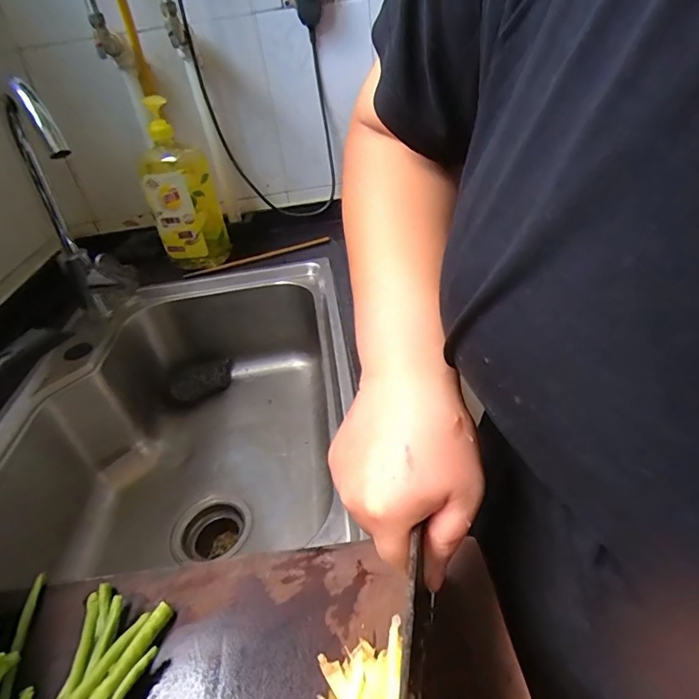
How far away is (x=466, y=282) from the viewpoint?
0.191 m

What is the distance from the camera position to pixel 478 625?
0.295 m

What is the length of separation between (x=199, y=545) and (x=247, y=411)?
22.1 cm

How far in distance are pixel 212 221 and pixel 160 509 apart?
0.486 metres

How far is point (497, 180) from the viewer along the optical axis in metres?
0.184

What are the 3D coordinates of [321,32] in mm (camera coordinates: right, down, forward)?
(-48, -535, 782)

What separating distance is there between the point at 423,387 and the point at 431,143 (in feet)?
0.490

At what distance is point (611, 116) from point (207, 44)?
0.805 meters

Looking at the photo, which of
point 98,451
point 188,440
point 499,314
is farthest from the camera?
point 188,440

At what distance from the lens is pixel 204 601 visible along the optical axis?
0.319 metres

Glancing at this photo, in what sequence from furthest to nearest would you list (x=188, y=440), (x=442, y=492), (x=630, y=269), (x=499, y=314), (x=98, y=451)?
(x=188, y=440), (x=98, y=451), (x=442, y=492), (x=499, y=314), (x=630, y=269)

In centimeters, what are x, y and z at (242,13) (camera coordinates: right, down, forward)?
(-17.6, -55.5, 76.4)

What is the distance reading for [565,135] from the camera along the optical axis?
0.505 feet

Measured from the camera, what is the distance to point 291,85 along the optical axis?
0.848 meters

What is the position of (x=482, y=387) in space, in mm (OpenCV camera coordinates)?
(56, 16, 195)

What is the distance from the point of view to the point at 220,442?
741mm

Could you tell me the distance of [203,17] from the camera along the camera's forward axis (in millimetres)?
733

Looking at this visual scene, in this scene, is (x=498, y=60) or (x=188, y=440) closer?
(x=498, y=60)

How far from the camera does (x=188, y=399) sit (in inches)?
31.83

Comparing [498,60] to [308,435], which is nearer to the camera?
[498,60]

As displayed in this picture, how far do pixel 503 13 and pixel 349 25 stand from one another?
28.57 inches

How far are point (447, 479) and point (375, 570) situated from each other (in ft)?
0.458

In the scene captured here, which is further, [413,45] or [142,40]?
[142,40]
